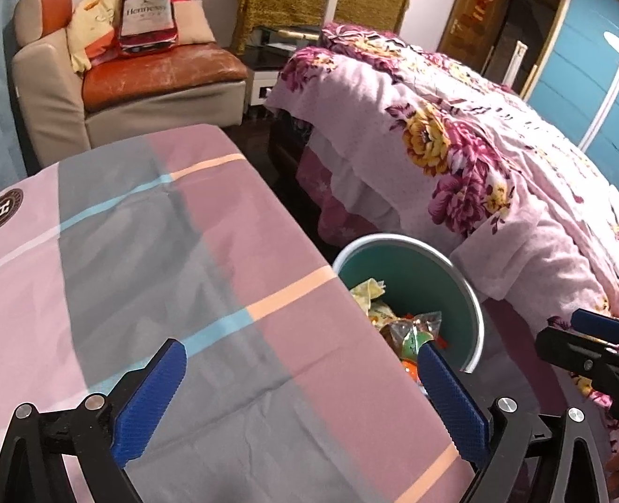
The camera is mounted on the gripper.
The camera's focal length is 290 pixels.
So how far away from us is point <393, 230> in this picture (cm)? The camera is 56.8 centimeters from point <393, 230>.
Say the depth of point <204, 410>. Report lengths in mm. About 177 millimeters from the camera.
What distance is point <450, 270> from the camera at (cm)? 40.2 centimeters from the camera.
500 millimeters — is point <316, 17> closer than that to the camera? no
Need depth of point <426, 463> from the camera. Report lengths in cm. Somewhere near 17.7 centimeters.
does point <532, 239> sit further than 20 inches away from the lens no
